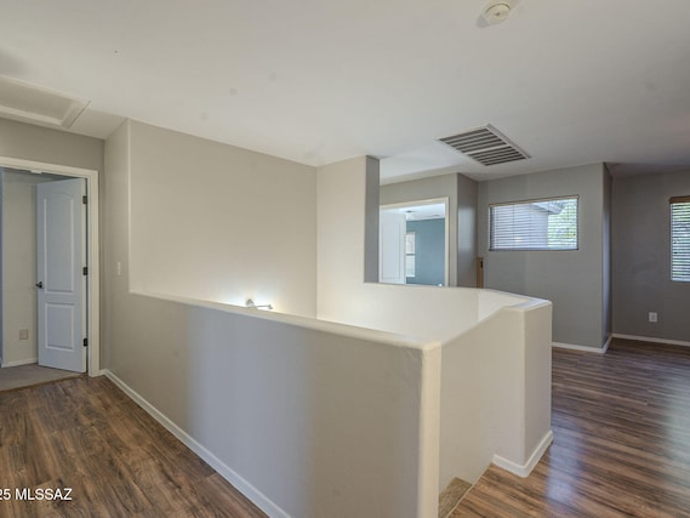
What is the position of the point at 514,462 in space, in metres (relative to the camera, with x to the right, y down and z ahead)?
(0.99, 1.19, 1.99)

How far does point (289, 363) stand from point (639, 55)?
2658mm

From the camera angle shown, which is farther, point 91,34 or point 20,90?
point 20,90

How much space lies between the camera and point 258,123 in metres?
3.20

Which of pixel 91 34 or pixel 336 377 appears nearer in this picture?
pixel 336 377

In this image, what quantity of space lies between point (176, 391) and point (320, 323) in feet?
5.00

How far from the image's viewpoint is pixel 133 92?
2.65m

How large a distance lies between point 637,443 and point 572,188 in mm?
3395

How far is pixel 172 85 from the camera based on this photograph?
2526mm

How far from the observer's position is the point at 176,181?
3422 millimetres

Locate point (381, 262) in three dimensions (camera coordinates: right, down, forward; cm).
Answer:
(59, 6, 551)

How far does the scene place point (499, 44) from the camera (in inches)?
76.6

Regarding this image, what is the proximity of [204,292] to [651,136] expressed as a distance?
482 centimetres

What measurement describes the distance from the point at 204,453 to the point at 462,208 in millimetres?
4392

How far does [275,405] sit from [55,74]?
2662 millimetres

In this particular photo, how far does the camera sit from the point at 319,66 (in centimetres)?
222

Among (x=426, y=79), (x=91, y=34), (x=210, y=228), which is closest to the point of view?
(x=91, y=34)

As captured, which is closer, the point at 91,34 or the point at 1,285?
the point at 91,34

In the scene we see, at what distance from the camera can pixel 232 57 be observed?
2.15 m

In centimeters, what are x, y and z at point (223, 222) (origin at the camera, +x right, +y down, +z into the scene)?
(-131, -39, 378)

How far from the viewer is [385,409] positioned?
1199 millimetres

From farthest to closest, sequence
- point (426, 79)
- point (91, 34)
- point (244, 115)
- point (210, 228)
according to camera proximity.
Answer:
1. point (210, 228)
2. point (244, 115)
3. point (426, 79)
4. point (91, 34)

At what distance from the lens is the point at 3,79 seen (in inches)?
96.9
